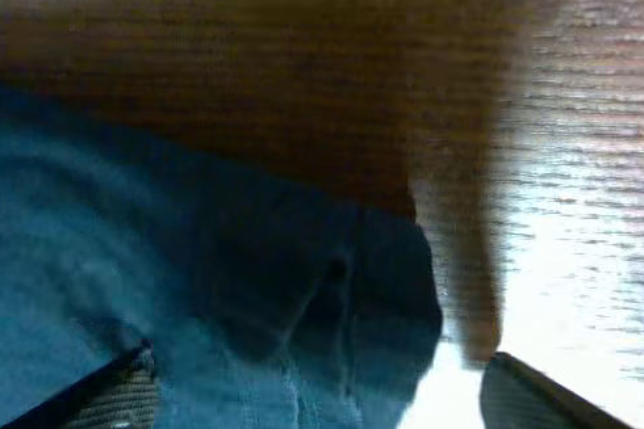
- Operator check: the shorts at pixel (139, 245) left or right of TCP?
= left
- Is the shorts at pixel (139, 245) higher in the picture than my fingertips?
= yes
